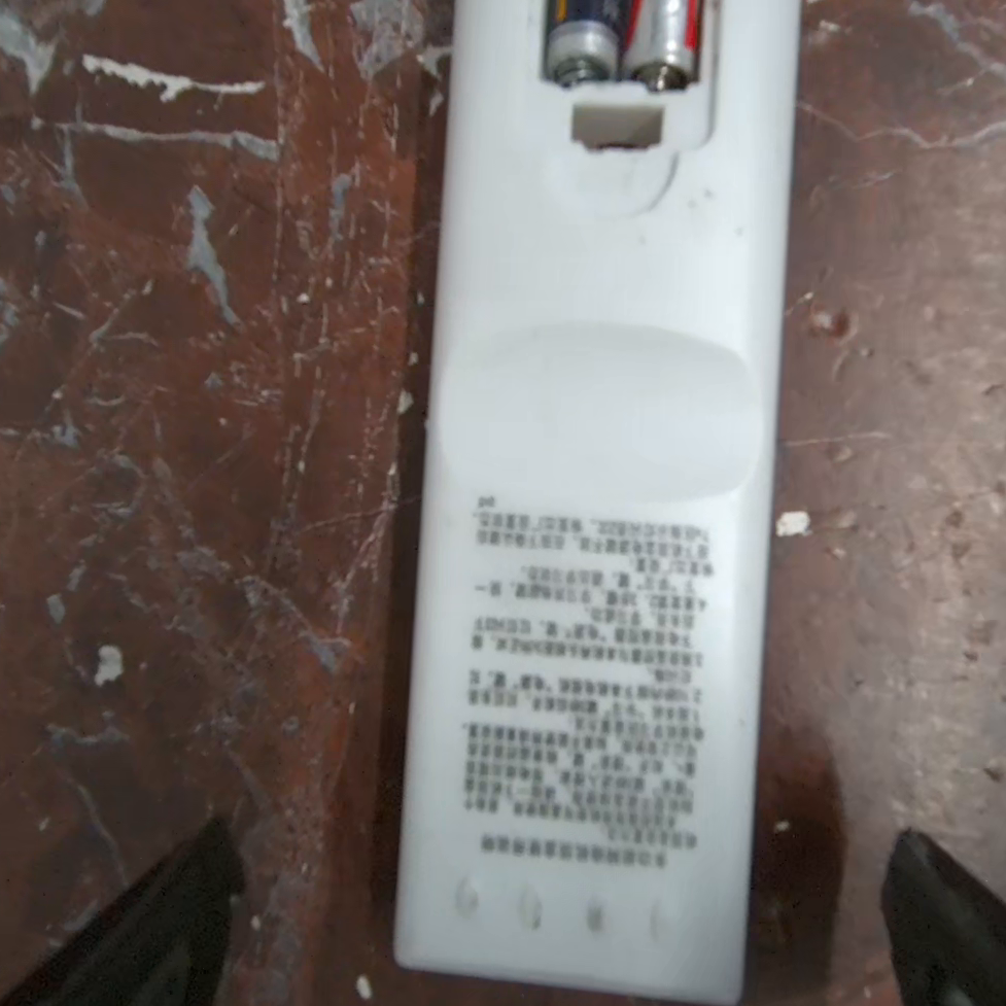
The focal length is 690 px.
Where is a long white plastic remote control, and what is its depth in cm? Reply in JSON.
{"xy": [605, 370], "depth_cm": 9.1}
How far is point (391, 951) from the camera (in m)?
0.112
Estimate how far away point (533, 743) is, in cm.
9.3
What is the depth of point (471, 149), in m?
0.094
